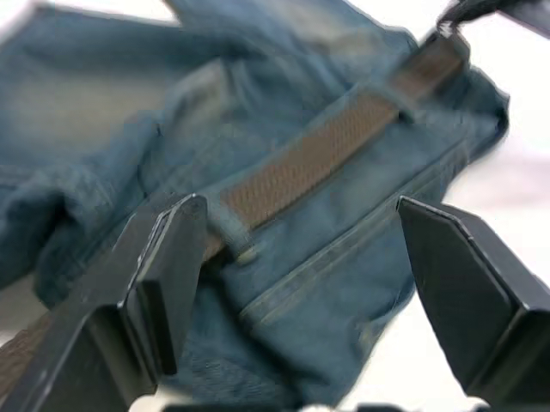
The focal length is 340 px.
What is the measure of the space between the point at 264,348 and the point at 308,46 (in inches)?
11.29

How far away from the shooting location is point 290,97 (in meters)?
0.276

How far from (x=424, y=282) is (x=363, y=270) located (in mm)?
105

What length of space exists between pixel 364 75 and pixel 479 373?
0.915ft

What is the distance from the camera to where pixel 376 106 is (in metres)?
0.264

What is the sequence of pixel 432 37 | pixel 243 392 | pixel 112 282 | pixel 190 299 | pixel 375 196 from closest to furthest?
pixel 112 282 < pixel 190 299 < pixel 243 392 < pixel 375 196 < pixel 432 37

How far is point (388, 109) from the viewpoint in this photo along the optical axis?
265mm

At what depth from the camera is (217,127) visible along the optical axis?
0.238 meters

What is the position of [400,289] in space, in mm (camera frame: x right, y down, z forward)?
(72, 48, 191)

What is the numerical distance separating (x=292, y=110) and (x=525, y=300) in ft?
0.761

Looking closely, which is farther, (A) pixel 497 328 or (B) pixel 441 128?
(B) pixel 441 128

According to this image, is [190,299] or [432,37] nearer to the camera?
[190,299]

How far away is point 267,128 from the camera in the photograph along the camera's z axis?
9.88 inches

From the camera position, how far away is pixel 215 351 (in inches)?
5.95

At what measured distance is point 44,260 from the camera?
0.144 metres

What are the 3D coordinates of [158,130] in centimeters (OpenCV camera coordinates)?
(-7.2, -4.7, 21.1)

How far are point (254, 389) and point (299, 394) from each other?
0.80 inches

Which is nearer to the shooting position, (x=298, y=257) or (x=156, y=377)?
(x=156, y=377)

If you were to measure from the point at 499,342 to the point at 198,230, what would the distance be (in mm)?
72

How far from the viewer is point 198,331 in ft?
0.507

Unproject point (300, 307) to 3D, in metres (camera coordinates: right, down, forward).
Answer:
(0.013, 0.051, 0.167)

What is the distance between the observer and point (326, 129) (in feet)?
0.794

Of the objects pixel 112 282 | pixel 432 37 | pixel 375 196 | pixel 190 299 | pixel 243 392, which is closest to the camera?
pixel 112 282
